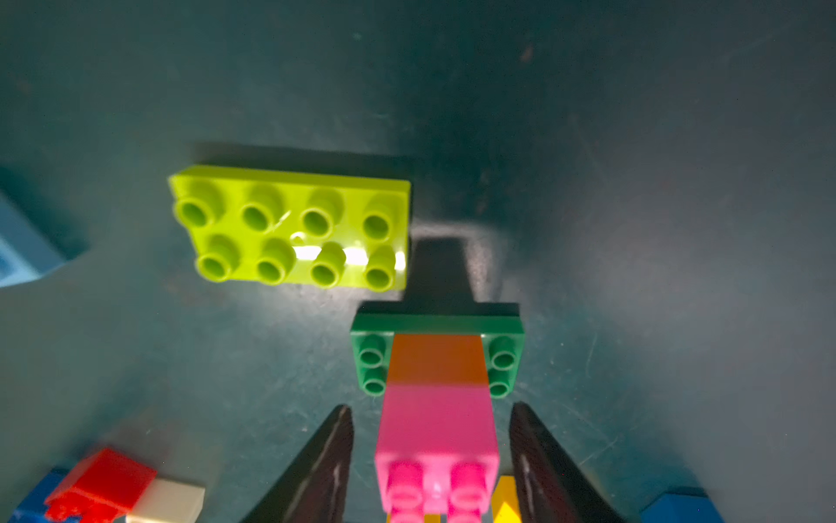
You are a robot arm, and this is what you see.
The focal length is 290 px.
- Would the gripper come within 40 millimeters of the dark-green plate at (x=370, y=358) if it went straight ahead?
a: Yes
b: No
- a
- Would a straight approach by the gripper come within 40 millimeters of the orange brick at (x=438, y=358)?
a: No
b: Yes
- b
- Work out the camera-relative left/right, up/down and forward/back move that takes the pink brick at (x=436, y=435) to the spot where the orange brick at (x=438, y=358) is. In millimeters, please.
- right by 1 millimeter; up by 13 millimeters; forward by 19 millimeters
